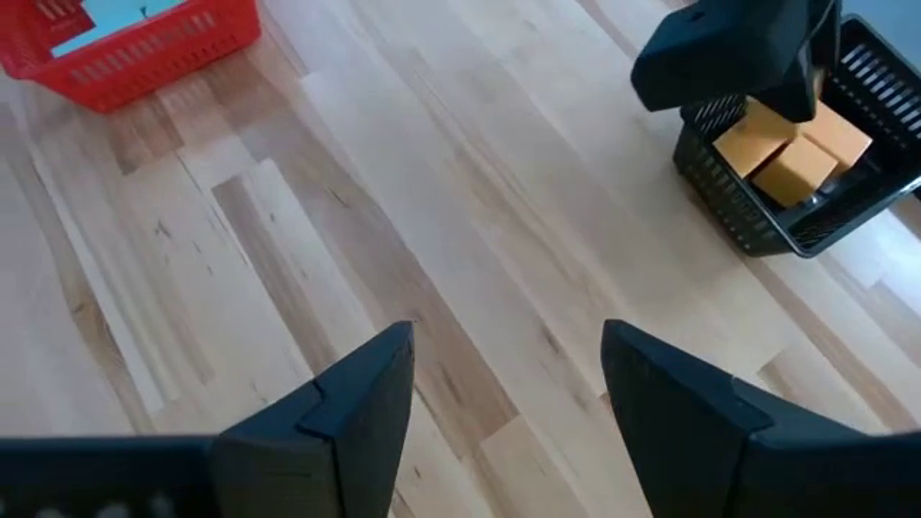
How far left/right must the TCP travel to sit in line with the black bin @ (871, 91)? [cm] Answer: 26.8 to the right
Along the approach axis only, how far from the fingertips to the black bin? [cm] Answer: 24.9
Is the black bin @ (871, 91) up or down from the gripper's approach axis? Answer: up
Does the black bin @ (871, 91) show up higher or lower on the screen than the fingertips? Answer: higher
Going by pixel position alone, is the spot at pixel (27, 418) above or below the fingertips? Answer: below
